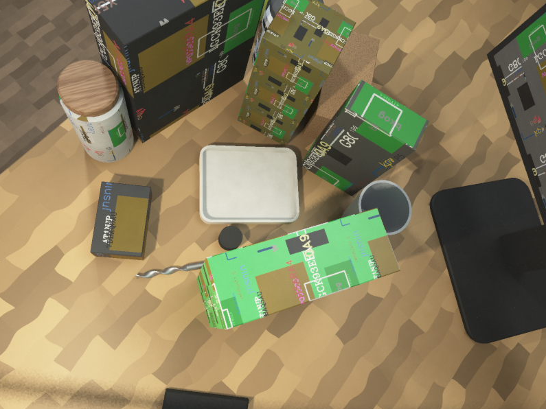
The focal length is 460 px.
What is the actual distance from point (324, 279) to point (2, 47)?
5.075 feet

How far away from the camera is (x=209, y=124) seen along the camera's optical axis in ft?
2.091

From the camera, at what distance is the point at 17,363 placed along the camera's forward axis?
0.522m

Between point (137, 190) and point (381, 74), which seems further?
point (381, 74)

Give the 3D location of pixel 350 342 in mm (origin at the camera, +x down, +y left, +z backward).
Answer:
(180, -101, -603)

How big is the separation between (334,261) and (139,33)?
26.2cm

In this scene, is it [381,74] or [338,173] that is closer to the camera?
[338,173]

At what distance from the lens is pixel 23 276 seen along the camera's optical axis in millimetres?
545

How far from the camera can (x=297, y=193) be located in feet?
2.046

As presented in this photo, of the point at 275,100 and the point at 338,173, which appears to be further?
the point at 338,173

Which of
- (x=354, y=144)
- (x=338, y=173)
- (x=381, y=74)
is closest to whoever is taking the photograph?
(x=354, y=144)

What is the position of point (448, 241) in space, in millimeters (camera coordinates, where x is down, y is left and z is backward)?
(53, -248, -655)

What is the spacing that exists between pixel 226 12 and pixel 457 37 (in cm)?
46.2

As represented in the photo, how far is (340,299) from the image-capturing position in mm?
614

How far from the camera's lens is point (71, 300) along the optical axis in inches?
21.62

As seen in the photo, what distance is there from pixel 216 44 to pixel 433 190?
375 mm

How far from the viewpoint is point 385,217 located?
0.614m

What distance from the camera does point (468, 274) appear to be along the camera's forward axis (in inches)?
25.54

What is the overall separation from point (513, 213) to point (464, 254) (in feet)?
0.355

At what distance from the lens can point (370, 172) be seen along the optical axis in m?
0.566

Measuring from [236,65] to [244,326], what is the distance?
33.4 cm

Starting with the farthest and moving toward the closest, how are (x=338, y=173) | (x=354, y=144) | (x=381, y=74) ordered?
1. (x=381, y=74)
2. (x=338, y=173)
3. (x=354, y=144)

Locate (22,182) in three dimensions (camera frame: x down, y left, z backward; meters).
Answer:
(-0.027, 0.308, -0.570)
